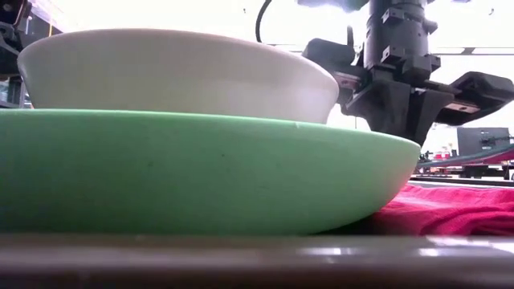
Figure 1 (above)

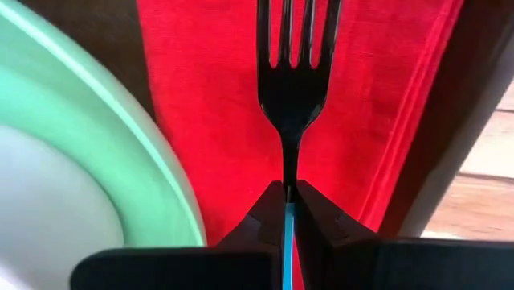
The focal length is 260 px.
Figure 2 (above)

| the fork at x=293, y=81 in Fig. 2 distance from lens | 0.091 m |
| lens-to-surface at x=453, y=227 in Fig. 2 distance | 0.144 m |
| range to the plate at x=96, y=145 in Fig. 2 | 0.145 m |
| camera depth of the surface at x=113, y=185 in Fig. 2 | 0.157 m |
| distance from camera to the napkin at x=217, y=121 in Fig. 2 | 0.128 m |
